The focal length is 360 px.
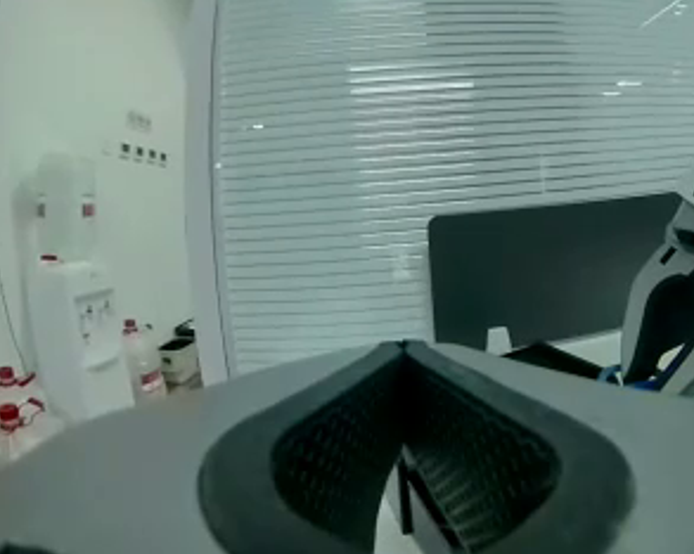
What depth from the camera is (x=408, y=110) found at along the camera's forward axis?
1.825ft

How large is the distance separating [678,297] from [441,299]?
381 millimetres

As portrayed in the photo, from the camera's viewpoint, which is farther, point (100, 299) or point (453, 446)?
point (100, 299)

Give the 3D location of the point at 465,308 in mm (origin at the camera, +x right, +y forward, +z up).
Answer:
(191, 577, -58)

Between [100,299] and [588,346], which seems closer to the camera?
[588,346]

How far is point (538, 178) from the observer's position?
1.811 feet

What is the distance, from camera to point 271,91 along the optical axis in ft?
1.90

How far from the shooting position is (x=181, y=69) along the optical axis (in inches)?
92.67

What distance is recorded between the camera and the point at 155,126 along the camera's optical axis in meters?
2.17

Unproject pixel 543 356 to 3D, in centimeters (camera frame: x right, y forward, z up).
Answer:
(24.0, 42.0, -11.0)

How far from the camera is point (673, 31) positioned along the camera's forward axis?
1.477 feet

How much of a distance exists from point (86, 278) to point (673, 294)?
176.9 centimetres

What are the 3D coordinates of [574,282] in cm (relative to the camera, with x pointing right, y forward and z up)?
(38.3, 55.0, -2.9)

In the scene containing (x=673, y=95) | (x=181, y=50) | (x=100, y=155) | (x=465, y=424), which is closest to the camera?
(x=465, y=424)

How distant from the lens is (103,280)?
1468 mm

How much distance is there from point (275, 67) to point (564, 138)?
55.1 centimetres

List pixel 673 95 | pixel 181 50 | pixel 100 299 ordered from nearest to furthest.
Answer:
pixel 673 95, pixel 100 299, pixel 181 50

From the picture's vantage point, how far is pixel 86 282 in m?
1.38

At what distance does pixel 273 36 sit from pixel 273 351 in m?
0.58

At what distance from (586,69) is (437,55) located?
11.79 inches

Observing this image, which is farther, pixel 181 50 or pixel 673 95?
pixel 181 50

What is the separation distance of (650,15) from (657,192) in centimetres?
40.4

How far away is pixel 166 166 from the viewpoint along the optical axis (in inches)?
92.43
